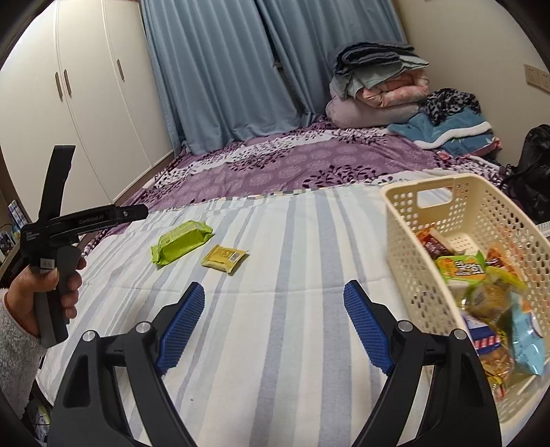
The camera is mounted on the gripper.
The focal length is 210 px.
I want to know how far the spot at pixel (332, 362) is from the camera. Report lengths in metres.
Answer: Approximately 0.179 m.
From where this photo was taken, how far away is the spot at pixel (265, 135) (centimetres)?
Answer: 133.9 cm.
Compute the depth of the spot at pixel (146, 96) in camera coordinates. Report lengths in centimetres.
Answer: Looks like 106.6 cm.
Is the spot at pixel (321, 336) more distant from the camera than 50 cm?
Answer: no
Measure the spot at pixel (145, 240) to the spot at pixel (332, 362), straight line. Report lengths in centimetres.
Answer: Best guess: 57.9 cm.
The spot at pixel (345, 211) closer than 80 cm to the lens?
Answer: yes
